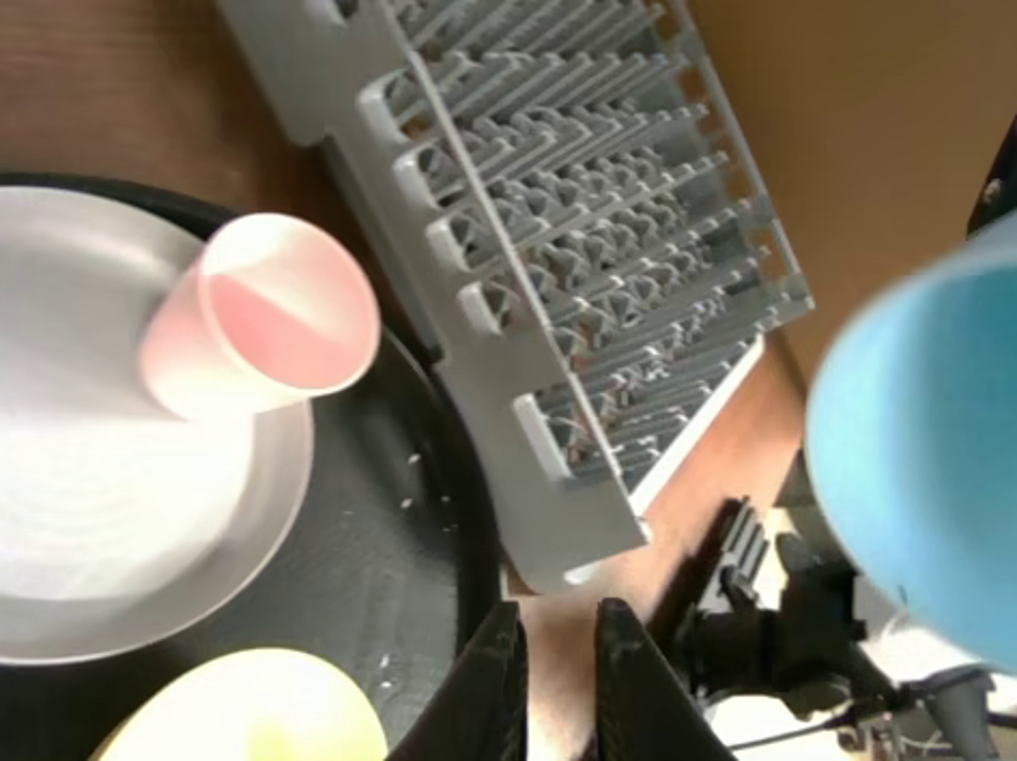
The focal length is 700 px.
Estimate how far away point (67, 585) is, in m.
0.266
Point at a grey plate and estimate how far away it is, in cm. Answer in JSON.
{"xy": [84, 517], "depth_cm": 27.7}
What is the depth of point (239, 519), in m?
0.323
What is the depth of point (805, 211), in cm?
84.2
